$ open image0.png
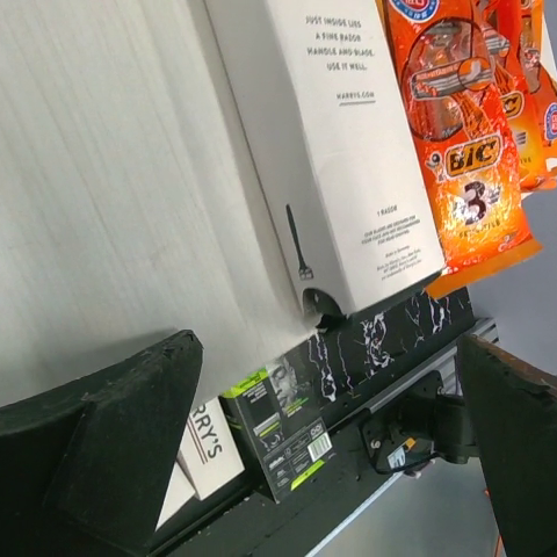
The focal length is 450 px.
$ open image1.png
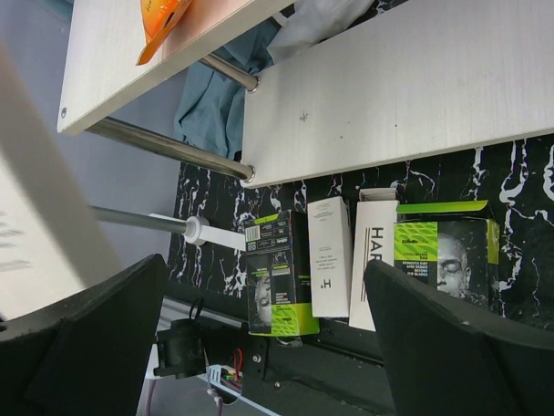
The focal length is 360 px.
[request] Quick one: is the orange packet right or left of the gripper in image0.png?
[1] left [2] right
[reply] 2
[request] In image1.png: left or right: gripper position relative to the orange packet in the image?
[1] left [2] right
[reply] 2
